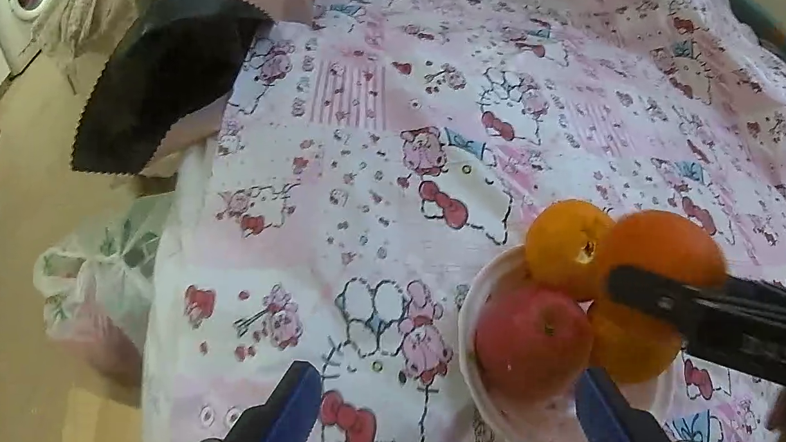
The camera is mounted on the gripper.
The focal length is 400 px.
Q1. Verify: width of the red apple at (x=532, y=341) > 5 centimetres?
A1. Yes.

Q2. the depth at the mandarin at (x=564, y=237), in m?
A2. Approximately 0.282 metres.

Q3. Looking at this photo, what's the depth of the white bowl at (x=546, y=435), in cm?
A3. Approximately 27.1 centimetres.

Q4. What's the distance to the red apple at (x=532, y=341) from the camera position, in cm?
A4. Approximately 24.6 centimetres.

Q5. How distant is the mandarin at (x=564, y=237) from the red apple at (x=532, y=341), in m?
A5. Approximately 0.084 metres.

